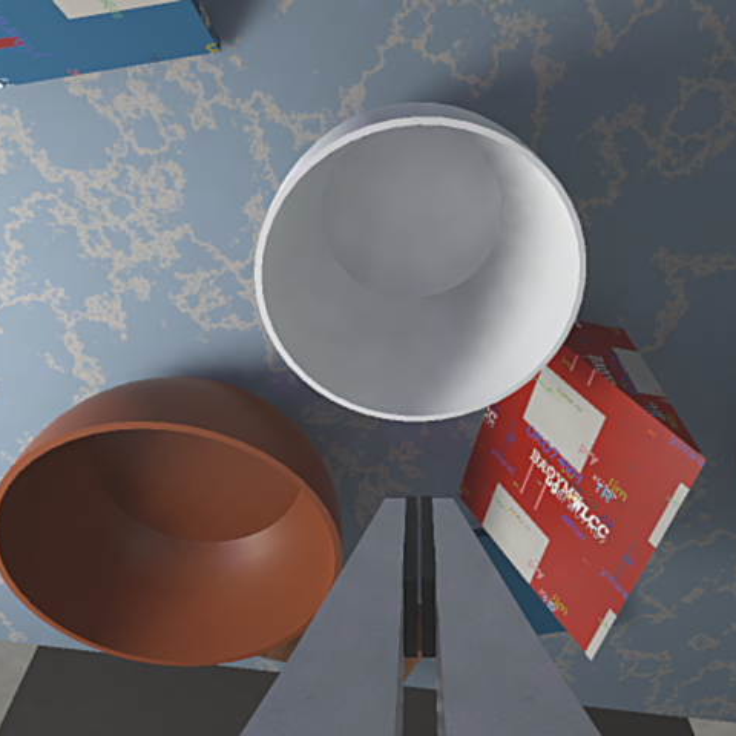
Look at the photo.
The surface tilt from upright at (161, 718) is 0 degrees.
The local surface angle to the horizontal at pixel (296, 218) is 72 degrees.
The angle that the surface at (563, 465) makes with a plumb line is 28 degrees.
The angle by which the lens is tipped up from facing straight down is 32 degrees.
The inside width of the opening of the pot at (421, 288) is 136 mm.
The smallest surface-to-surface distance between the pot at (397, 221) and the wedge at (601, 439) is 34 mm.
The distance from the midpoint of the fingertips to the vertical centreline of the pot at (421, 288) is 29 mm.
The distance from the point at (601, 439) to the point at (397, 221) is 159 mm.
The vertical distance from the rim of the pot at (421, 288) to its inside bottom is 89 mm.
